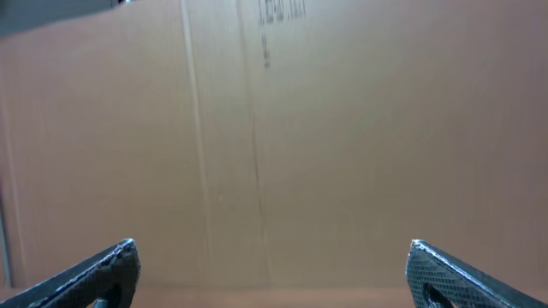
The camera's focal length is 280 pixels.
the spot at (110,192) depth from viewpoint (mm): 756
the spot at (271,27) depth from viewpoint (mm): 634
nearest pick (the spot at (150,239), the spot at (402,230)): spot at (402,230)
farther one between the spot at (441,61) and the spot at (193,174): spot at (193,174)
the spot at (28,120) depth from viewpoint (mm): 819
spatial distance the spot at (193,174) to the spot at (271,27) (mm): 395
